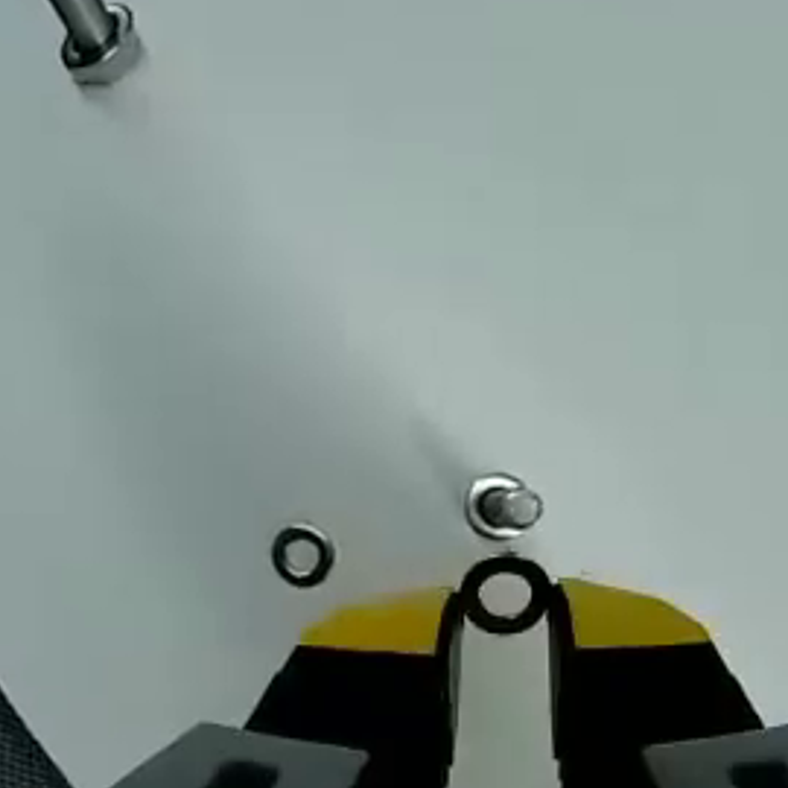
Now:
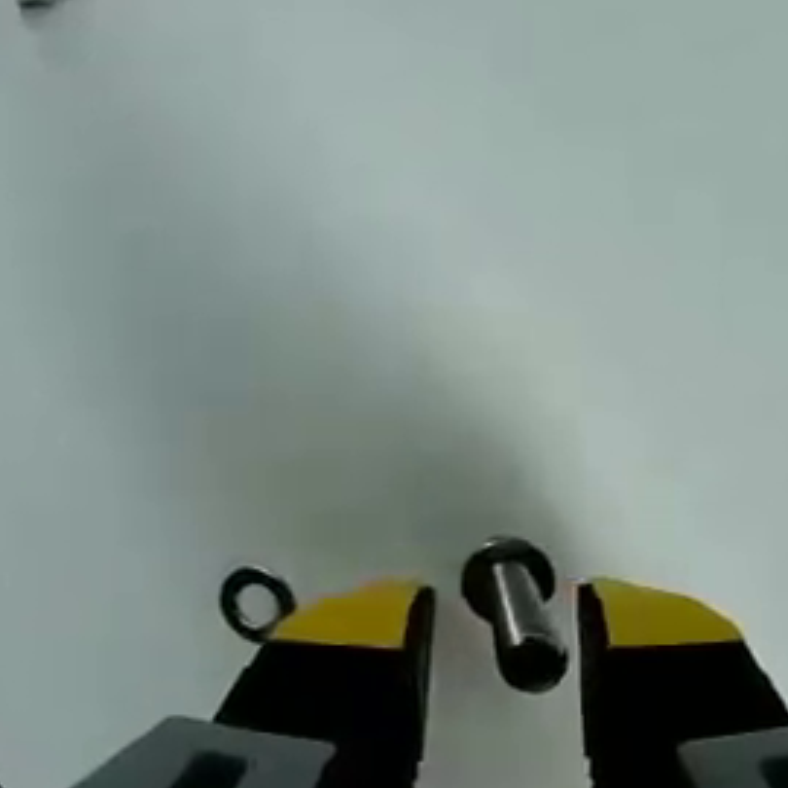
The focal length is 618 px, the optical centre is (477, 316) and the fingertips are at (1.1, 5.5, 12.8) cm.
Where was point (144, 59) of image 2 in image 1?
[197, 143]
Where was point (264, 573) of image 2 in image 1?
[309, 531]
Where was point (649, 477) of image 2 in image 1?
[595, 491]
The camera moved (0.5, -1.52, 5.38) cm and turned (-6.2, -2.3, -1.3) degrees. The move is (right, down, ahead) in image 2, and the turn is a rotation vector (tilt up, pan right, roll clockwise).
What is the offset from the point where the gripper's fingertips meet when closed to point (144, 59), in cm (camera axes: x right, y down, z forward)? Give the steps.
In image 1: (197, 143)
Lens distortion: too large to triangulate
Depth ~ 15.7 cm
Right of the camera ~ -10.2 cm
Down from the camera ~ -7.8 cm
From the fingertips = (right, down, depth) - fingertips = (-10.2, -7.8, 15.7) - (1.1, 5.5, 12.8) = (-11.3, -13.3, 2.9) cm
Would the fingertips close on that exact spot? no
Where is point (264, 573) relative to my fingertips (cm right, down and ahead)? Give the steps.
In image 1: (309, 531)
Lens distortion: too large to triangulate
Depth ~ 13.1 cm
Right of the camera ~ -5.1 cm
Down from the camera ~ 6.1 cm
From the fingertips = (right, down, depth) - fingertips = (-5.1, 6.1, 13.1) - (1.1, 5.5, 12.8) = (-6.2, 0.6, 0.3) cm
Would the fingertips close on that exact spot? no
